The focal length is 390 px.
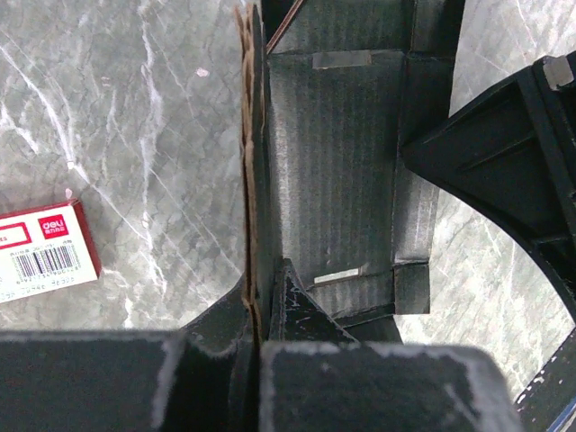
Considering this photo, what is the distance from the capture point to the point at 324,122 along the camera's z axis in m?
0.194

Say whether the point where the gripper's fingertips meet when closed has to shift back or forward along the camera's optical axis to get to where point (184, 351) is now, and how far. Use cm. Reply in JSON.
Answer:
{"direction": "back", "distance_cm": 11.3}

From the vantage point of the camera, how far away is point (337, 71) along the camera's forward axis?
0.187 meters

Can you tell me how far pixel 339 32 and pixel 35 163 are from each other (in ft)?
0.499

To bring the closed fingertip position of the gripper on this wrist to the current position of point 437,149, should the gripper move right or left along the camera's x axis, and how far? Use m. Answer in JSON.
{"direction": "right", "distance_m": 0.077}

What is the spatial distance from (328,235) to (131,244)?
0.345ft

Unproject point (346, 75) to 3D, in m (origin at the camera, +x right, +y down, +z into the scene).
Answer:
(0.029, -0.068, 0.189)

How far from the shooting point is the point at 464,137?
0.172 m

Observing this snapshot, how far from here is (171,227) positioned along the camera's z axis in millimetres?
200

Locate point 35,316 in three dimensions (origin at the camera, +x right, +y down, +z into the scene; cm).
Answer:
(-12.6, 5.0, 19.4)

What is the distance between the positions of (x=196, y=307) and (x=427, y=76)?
17.4 centimetres

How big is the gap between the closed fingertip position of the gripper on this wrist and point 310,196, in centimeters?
6.8

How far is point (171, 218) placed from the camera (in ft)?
0.653

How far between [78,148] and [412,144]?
16.2 cm

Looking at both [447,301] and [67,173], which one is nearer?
[67,173]

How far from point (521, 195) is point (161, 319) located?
0.185 m

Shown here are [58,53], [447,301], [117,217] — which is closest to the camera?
[58,53]

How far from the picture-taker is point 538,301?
0.295 meters

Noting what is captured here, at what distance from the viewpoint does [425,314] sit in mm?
258

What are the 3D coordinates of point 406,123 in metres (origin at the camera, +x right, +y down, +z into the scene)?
(0.063, -0.049, 0.206)

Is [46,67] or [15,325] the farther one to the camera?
[15,325]

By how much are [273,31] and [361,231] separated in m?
0.117

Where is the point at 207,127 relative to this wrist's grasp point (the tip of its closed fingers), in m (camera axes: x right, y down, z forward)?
(-0.035, -0.062, 0.043)

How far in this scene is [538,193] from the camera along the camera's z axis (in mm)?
150

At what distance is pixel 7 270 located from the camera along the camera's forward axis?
17.0 cm

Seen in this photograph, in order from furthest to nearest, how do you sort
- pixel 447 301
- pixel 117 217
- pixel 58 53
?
pixel 447 301 → pixel 117 217 → pixel 58 53

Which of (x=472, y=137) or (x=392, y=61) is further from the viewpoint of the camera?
(x=392, y=61)
